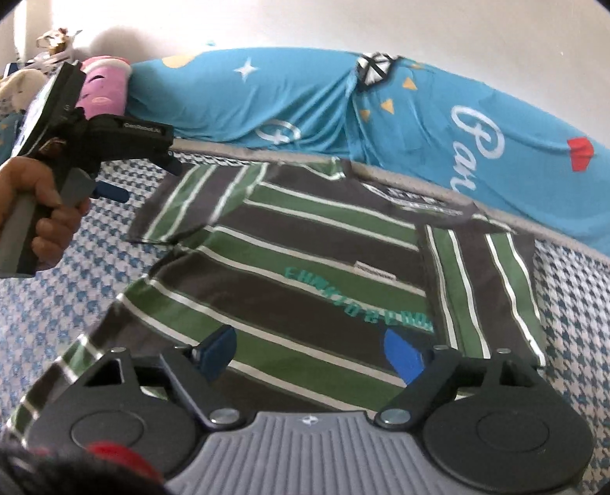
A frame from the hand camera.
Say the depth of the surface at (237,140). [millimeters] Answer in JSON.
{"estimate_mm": 448}

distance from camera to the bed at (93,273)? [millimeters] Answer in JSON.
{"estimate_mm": 250}

